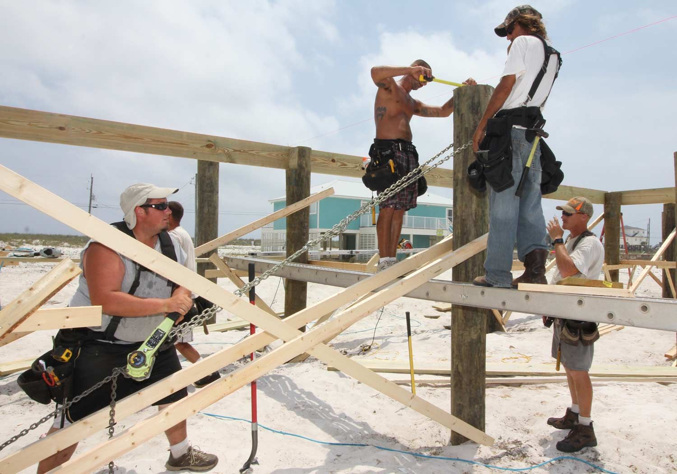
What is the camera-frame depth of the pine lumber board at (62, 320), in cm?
178.9
